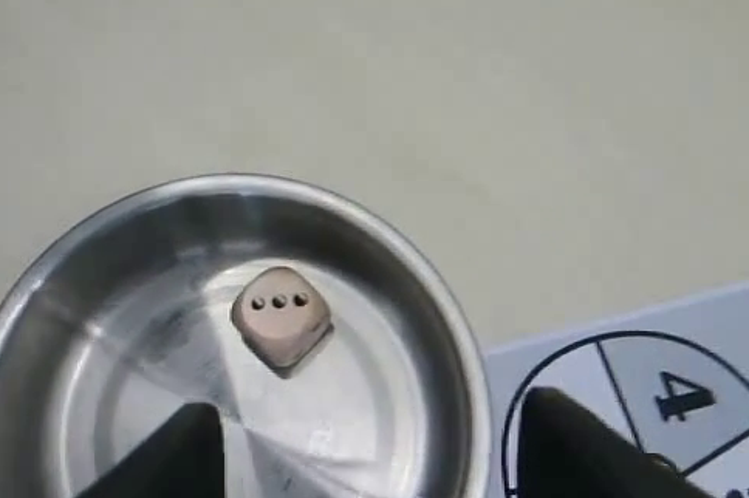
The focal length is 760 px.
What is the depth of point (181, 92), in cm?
34.8
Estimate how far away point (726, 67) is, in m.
0.353
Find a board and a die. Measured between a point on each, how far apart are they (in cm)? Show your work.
Board: at (714, 398), depth ~ 30.5 cm
Die: at (279, 316), depth ~ 29.0 cm
Gap in the image plane ~ 17.4 cm
Depth gap = 30.5 - 29.0 = 1.5 cm
Straight-line distance = sqrt(gap in the image plane**2 + depth gap**2) = sqrt(17.4**2 + 1.5**2) = 17.5 cm
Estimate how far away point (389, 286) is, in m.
0.305
